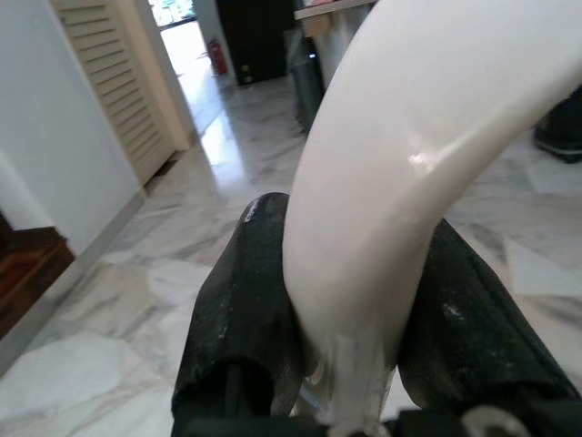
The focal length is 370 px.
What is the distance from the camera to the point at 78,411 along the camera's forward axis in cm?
95.1

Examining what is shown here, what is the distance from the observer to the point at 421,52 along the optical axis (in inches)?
2.71

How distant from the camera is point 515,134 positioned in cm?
6.9

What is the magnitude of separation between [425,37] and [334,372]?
0.215 feet

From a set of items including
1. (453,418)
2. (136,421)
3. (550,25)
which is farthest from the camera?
(136,421)

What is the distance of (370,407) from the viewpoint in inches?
3.10

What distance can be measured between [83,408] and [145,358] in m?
0.182

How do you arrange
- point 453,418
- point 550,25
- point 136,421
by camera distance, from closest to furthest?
point 550,25
point 453,418
point 136,421

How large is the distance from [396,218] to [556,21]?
1.61 inches

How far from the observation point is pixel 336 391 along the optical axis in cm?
7.4

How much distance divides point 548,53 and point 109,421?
111.9 cm

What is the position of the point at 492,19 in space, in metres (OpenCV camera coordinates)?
(0.034, -0.033, 0.062)

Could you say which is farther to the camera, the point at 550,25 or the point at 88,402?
the point at 88,402

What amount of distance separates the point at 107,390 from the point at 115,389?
2.3 cm

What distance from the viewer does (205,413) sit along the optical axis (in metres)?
0.081

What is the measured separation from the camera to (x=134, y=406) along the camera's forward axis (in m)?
0.930

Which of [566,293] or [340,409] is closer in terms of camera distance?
[340,409]

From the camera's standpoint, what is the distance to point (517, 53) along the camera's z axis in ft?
0.202

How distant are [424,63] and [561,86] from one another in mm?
23

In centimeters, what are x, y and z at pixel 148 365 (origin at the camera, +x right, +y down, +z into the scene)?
(-39.3, 41.8, 102.0)

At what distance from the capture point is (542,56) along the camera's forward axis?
2.37 inches

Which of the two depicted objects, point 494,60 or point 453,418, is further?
point 453,418

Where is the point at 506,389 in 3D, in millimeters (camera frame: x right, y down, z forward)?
(45, 36, 77)
